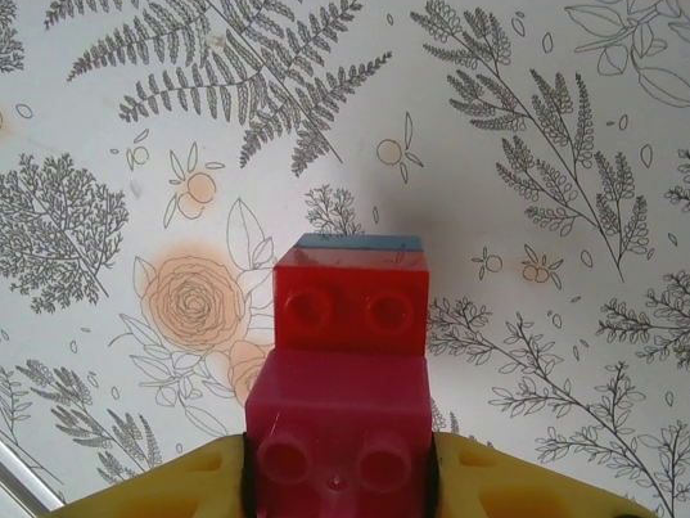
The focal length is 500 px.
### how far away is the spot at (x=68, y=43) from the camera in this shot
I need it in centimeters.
17.0 centimetres

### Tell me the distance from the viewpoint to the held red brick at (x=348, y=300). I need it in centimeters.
9.8 centimetres

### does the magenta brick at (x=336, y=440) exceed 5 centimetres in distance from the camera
yes

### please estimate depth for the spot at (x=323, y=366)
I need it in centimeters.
9.5 centimetres

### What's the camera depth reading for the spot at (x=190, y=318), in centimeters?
18.9 centimetres

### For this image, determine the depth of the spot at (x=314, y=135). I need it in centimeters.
17.0 centimetres

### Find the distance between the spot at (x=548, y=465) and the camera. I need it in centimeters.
19.0 centimetres

